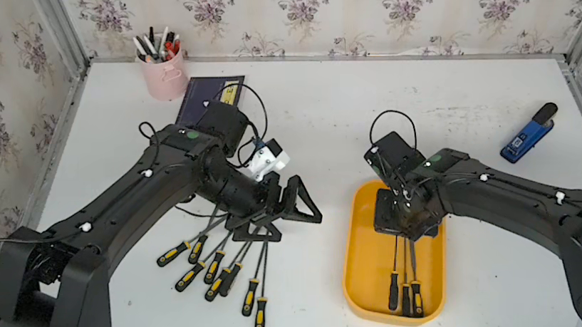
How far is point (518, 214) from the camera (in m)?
0.557
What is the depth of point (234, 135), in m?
0.736
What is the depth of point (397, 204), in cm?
78.2
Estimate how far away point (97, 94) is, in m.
1.167
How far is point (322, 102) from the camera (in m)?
1.149
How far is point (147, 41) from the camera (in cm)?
111.0
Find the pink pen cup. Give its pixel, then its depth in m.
(162, 58), 1.055 m
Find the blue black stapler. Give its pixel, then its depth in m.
(541, 122), 1.050 m
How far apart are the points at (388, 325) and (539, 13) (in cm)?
78.1
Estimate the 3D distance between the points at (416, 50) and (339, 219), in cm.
50.8
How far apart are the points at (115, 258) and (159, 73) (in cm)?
64.6
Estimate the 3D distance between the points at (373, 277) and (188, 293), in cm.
31.6
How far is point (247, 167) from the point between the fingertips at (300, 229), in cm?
12.5
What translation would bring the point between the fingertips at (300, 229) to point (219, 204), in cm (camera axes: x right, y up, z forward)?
-11.1, 5.0, -7.2
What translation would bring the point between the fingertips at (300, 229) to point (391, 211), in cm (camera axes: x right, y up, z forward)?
14.3, 2.3, 2.3
